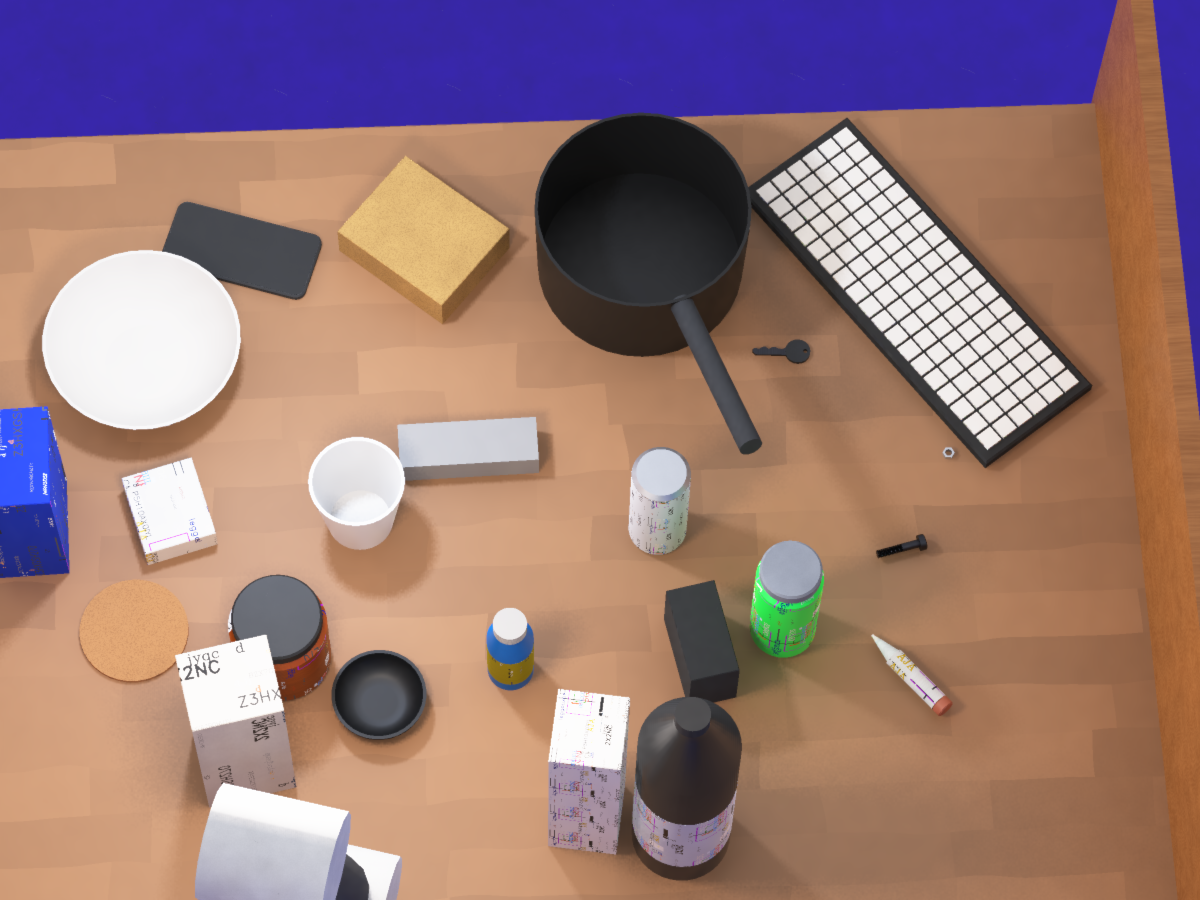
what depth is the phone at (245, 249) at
3.91 metres.

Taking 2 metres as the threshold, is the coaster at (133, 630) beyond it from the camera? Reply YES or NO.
YES.

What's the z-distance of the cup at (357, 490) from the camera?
3.81 metres.

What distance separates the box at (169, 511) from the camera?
3.78 metres.

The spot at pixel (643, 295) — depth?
3.90 metres.

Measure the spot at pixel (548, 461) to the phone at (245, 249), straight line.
0.36 metres.

